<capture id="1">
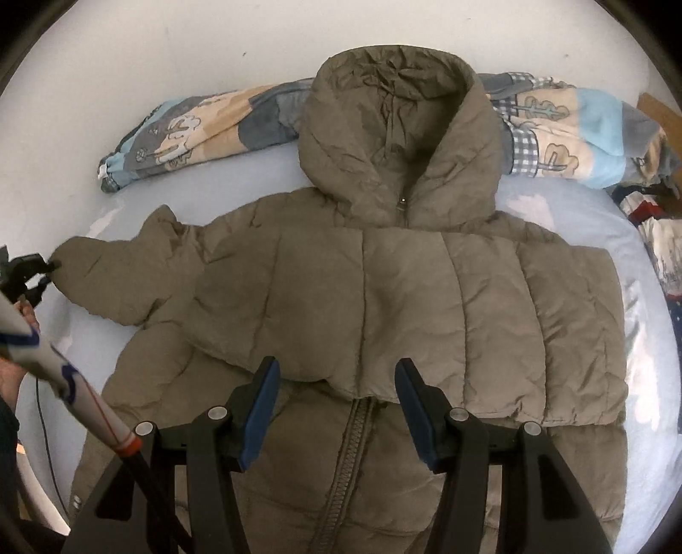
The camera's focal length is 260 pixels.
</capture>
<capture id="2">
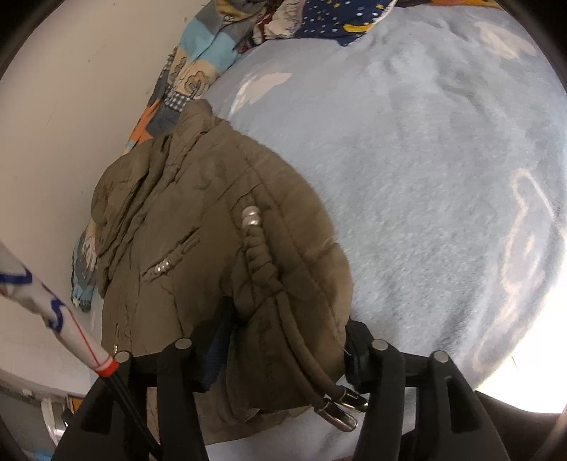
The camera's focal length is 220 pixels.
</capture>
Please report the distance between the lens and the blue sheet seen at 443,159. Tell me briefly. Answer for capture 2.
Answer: Roughly 10.0 centimetres.
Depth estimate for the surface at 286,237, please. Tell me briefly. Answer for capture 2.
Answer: It's about 11.8 centimetres away.
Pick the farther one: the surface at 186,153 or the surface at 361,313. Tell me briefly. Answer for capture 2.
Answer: That's the surface at 186,153.
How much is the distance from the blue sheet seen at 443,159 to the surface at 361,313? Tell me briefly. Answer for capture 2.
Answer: Close to 10.8 centimetres.
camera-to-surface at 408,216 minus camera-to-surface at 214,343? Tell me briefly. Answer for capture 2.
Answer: 2.7 centimetres more distance.
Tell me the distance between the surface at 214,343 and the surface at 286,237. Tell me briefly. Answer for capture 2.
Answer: About 6.6 centimetres apart.
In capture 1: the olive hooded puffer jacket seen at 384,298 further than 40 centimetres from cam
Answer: No.
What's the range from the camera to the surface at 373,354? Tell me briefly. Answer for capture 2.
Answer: I'd say 7.0 centimetres.
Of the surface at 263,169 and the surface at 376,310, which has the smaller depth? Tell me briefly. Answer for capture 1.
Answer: I'd say the surface at 376,310.
